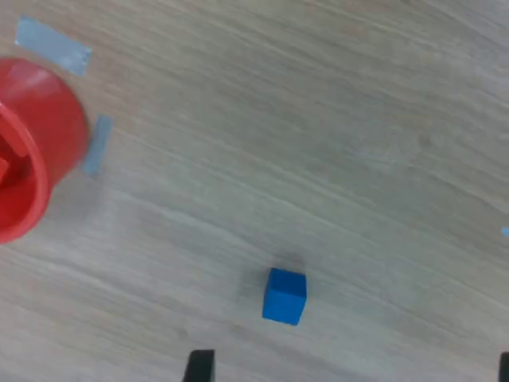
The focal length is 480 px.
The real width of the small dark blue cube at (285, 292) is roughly 1.1 inches.
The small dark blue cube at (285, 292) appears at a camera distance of 12.7 inches.
